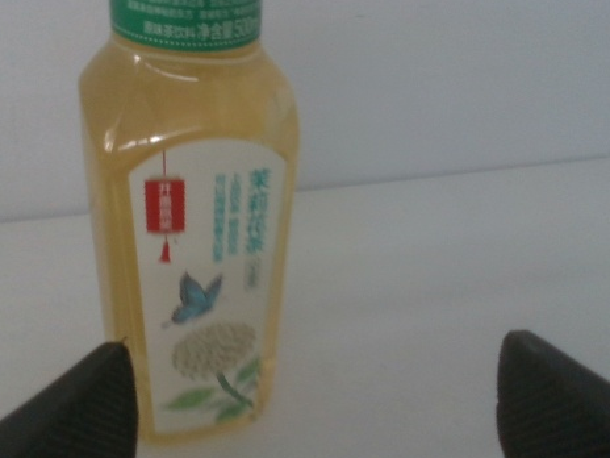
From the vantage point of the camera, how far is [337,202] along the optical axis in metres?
0.372

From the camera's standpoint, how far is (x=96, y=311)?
0.894ft

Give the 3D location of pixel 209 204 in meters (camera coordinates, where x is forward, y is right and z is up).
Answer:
(0.181, -0.029, 0.007)

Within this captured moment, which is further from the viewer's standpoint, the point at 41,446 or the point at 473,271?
the point at 473,271

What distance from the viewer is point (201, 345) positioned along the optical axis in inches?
8.11

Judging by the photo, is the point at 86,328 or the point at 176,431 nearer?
the point at 176,431

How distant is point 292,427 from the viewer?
0.237m

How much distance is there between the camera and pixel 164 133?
0.166 metres

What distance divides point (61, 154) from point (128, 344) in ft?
0.512

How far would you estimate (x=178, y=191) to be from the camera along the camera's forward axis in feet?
0.569

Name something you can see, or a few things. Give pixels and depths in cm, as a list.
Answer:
- yellow-drink bottle [196, 217]: 18.1 cm

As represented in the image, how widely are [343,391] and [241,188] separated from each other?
0.112 m

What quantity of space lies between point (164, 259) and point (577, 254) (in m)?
0.273

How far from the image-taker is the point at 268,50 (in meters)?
0.320

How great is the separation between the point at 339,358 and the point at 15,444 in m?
0.199

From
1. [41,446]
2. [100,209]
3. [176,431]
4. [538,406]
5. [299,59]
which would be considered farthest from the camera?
[299,59]

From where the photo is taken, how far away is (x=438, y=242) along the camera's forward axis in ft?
1.153

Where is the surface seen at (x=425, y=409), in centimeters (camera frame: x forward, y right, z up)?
(25.4, 5.1, -7.7)
